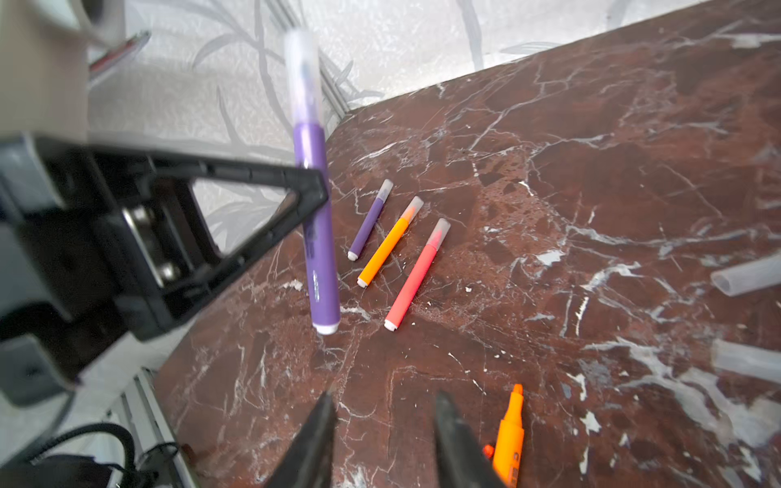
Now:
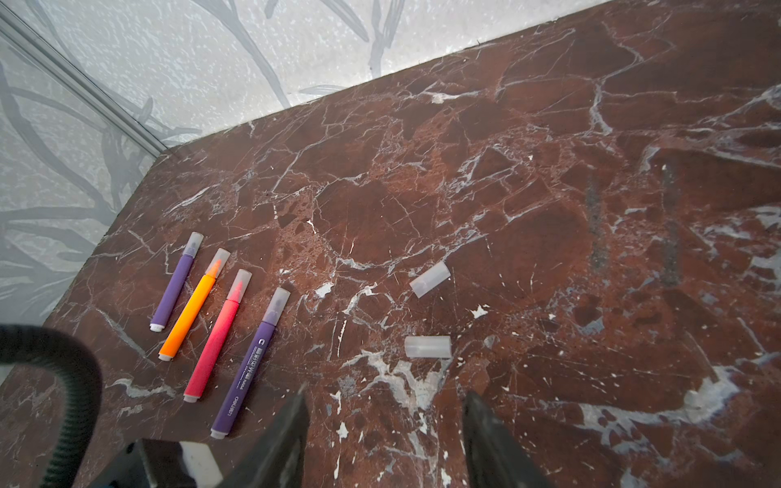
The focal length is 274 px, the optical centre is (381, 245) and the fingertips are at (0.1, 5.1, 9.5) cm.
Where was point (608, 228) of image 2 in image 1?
out of view
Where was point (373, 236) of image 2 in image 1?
[628, 207]
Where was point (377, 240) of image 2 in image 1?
[636, 213]
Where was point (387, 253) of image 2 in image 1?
[655, 231]
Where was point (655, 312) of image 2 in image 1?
out of view
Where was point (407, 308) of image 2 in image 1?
[703, 305]
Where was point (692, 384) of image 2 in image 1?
out of view
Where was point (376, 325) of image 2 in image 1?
[643, 314]
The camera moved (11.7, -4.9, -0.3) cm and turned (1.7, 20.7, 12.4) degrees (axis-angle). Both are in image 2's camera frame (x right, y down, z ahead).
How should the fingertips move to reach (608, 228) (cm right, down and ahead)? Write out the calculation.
Same point in image 1: out of view, so can't triangulate
Depth: about 22.5 cm
Right of the camera = (x - centre x) * depth / focal length = (608 - 381) * 22.5 / 274 = 18.6 cm
Down from the camera = (y - centre y) * depth / focal length = (228 - 245) * 22.5 / 274 = -1.4 cm
Offset = (right, down, depth) - fingertips = (18.6, -1.4, 22.5) - (0.1, 5.1, 9.5) = (18.5, -6.5, 13.0) cm
Between the fingers? no
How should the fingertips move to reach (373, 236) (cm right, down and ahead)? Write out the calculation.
Same point in image 1: (628, 207)
Lens distortion: small
Without the rotation = (628, 207) rotated by (-1.7, -20.7, -12.4) degrees = (478, 190)
Disparity in x = 478 - 373 = 105 px
Pixels from centre = 478 - 381 = 97 px
Depth = (focal length * move right - pixels from centre * move ahead) / disparity = (274 * 11.7 - 97 * (-0.3)) / 105 = (3205.8 - (-29.1)) / 105 = 3234.9 / 105 = 30.8 cm
Right of the camera = (x - centre x) * depth / focal length = (373 - 381) * 30.8 / 274 = -0.9 cm
Down from the camera = (y - centre y) * depth / focal length = (236 - 245) * 30.8 / 274 = -1.0 cm
Offset = (right, down, depth) - fingertips = (-0.9, -1.0, 30.8) - (0.1, 5.1, 9.5) = (-1.0, -6.1, 21.3) cm
Between the fingers? no
